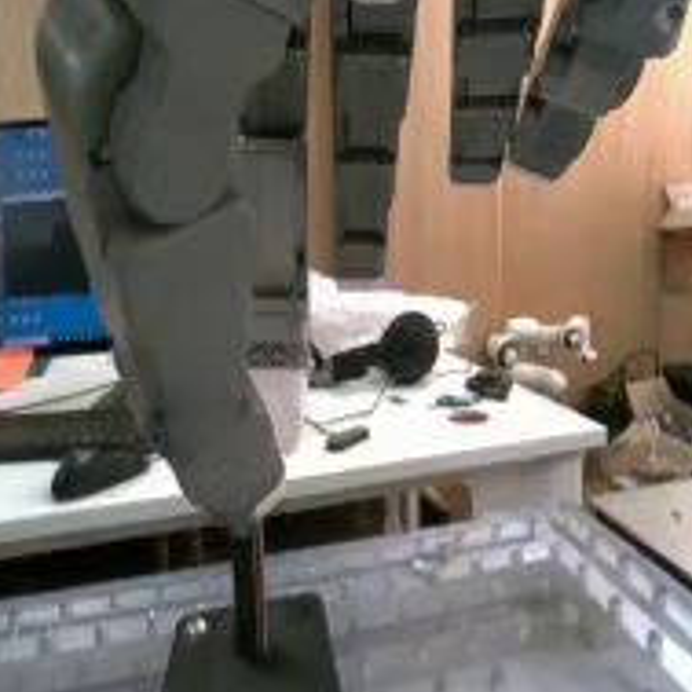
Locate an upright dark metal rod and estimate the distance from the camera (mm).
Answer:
[250,594], 211 mm

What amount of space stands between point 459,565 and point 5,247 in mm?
935

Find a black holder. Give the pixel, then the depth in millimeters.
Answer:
(254,690), 195 millimeters

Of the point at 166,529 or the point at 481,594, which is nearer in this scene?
the point at 481,594

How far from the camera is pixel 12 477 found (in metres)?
0.635

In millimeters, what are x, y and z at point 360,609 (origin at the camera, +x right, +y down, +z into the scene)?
(7, 100, 253)

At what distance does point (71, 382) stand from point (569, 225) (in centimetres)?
252.0

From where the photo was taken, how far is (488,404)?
779 mm

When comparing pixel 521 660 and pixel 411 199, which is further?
pixel 411 199

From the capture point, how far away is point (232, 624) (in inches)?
9.09

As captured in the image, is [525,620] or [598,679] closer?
[598,679]

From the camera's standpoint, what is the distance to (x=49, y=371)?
1.231 metres

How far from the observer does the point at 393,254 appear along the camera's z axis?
250.9 cm

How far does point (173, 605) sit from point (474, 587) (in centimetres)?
15.8

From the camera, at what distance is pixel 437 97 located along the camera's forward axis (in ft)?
8.153

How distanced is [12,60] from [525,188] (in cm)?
260.0

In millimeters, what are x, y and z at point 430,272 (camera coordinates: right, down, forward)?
(430, -283, 2564)

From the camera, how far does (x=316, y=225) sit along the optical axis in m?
2.554

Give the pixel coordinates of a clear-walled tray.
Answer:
(71,613)

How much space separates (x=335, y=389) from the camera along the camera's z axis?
0.917 m
